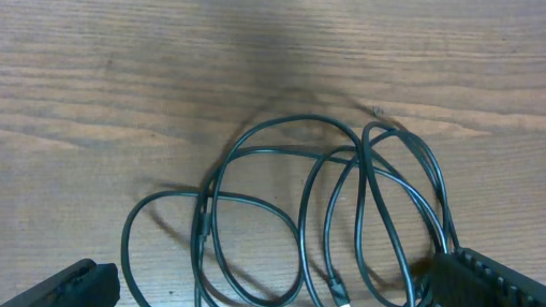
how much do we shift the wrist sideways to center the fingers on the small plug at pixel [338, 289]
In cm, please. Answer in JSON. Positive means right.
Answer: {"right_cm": 5.3}
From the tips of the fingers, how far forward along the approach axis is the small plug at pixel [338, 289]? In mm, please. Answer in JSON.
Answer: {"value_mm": 130}
